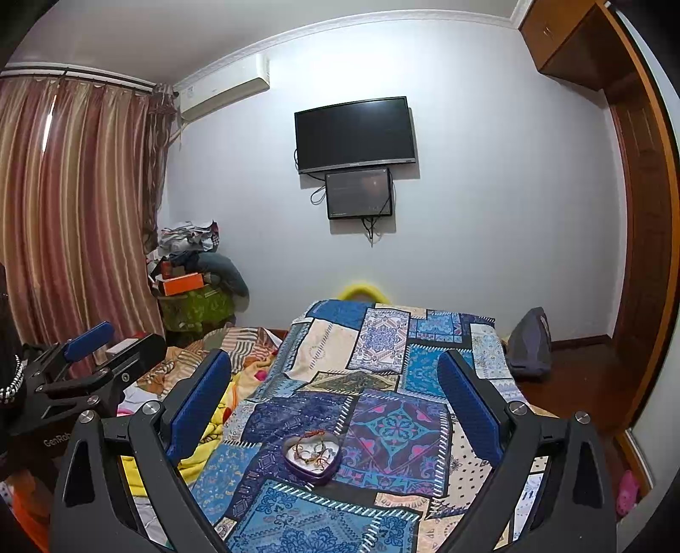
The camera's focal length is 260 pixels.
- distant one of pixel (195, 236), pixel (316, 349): pixel (195, 236)
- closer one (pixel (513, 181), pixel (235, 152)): pixel (513, 181)
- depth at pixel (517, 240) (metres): 1.33
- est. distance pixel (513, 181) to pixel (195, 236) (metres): 2.14
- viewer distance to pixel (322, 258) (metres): 1.73
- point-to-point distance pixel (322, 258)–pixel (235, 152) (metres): 1.06
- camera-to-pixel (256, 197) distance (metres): 1.76
